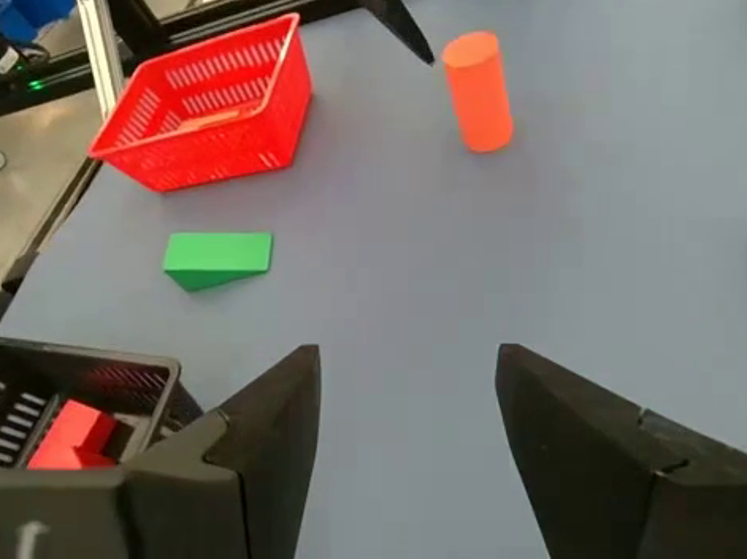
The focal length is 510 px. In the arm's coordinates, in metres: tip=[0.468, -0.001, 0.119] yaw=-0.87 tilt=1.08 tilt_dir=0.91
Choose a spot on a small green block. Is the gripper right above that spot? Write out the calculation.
Small green block: pixel (210, 258)
Going straight down, the gripper lands at: (497, 503)
Gap right in the picture ≈ -0.144 m
Gap up in the picture ≈ 0.150 m
Picture right, in the arm's axes = (cos(yaw), sin(yaw)) = (cos(-0.87), sin(-0.87)) = (0.645, -0.764)
Picture up, in the arm's axes = (-sin(yaw), cos(yaw)) = (0.764, 0.645)
Move = gap right · picture right + gap up · picture up = -0.144 · (0.645, -0.764) + 0.150 · (0.764, 0.645) = (0.022, 0.207) m
New position = tip + move = (0.468, -0.001) + (0.022, 0.207) = (0.490, 0.206) m
Distance to move = √(0.022² + 0.207²) = 0.208 m
Lined up (within 0.02 m)? 0.208 ≥ 0.02, so no
